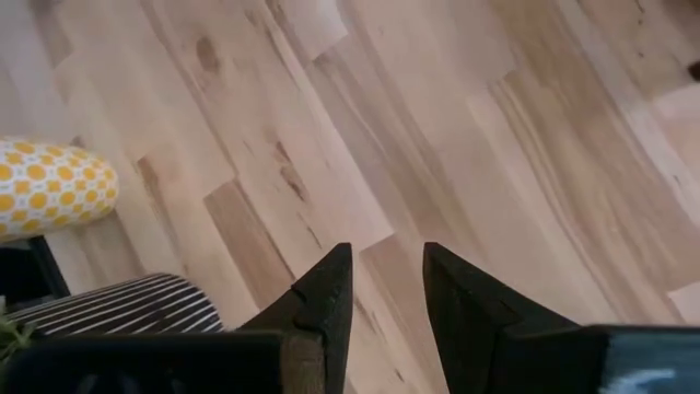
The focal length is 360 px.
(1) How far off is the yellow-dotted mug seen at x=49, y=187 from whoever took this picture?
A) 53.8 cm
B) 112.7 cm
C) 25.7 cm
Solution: C
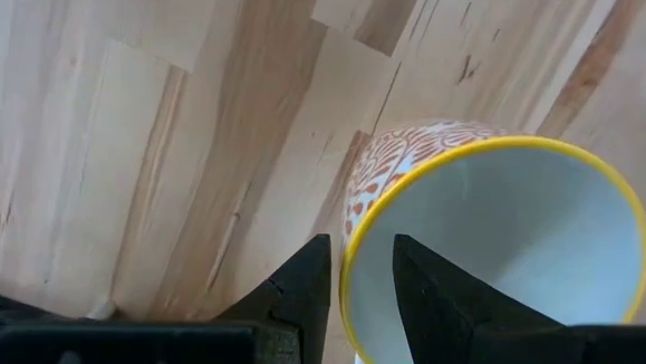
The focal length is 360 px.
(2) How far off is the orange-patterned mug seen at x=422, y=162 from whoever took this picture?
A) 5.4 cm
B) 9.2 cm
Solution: B
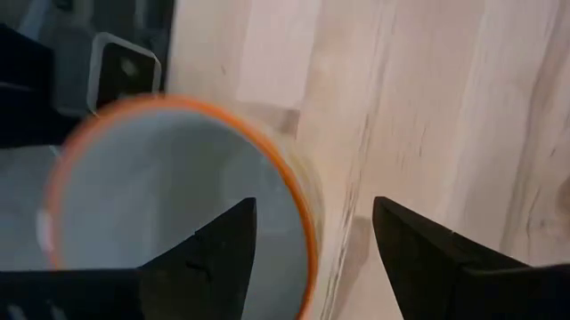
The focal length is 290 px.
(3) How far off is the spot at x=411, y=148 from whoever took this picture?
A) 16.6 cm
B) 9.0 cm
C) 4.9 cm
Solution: A
